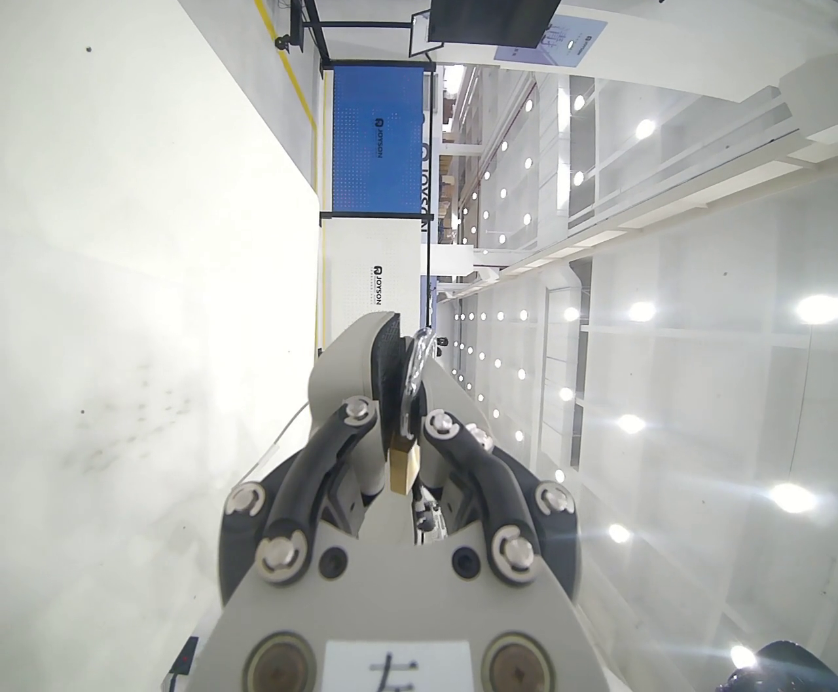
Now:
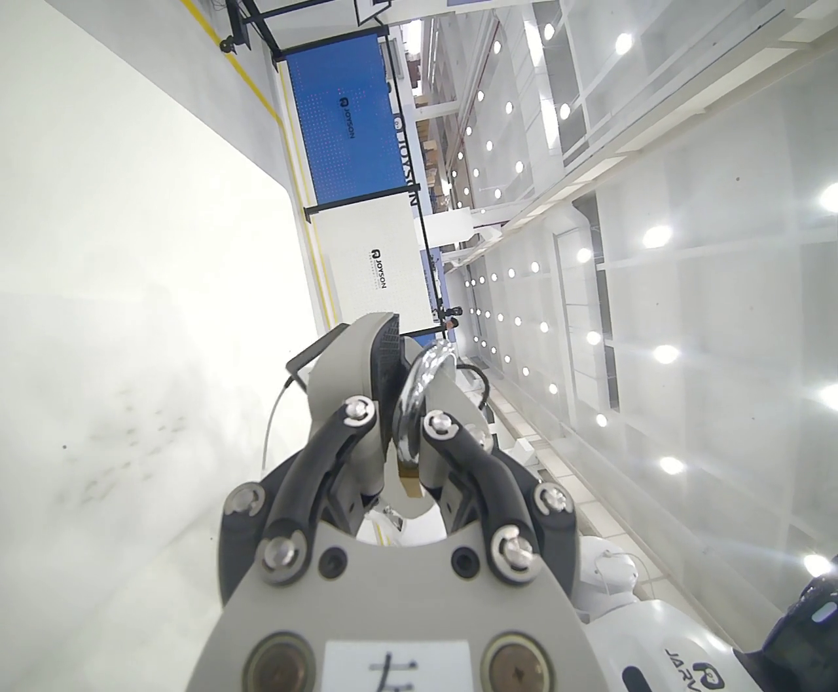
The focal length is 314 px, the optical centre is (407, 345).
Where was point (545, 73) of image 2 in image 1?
[567, 139]
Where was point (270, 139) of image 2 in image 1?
[300, 139]
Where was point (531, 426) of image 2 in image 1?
hidden
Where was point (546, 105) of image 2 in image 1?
[563, 169]
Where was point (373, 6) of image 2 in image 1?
[427, 43]
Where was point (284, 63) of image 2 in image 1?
[331, 72]
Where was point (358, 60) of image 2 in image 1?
[400, 87]
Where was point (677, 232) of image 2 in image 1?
[661, 311]
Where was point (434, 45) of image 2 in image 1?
[471, 90]
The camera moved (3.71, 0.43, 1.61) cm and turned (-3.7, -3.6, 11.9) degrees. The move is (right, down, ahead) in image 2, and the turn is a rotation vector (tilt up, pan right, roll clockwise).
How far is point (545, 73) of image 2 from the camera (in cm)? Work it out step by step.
In image 1: (567, 139)
Lens distortion: too large to triangulate
Depth by eye ~ 467.6 cm
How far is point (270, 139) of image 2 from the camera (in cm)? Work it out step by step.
In image 1: (300, 139)
Lens distortion: small
Corrected for the turn = (300, 139) rotated by (3.7, 3.6, -11.9) degrees = (275, 140)
Parallax in x = 275 - 270 = 5 px, too small to triangulate
Depth by eye ~ 231.4 cm
